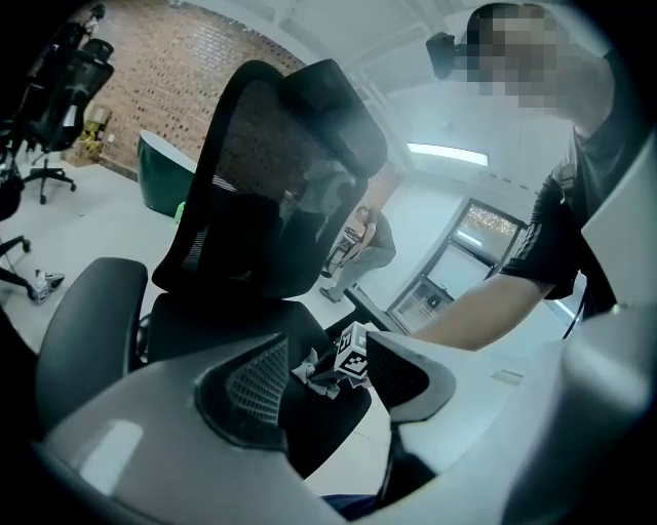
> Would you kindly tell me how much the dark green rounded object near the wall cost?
Sorry, the photo can't tell me that.
> What distance separates the point located at <311, 370> from the camera in metres? Reply in plain English.
Somewhere near 0.34m.
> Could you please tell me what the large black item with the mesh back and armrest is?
An office chair.
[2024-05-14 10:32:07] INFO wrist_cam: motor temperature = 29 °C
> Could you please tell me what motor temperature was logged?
The logged motor temperature was 29 °C.
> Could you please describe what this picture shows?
A wide-angle view from a gripper shows a black mesh office chair in a bright room with a brick wall, with one person close by on the right and another bending over in the background.
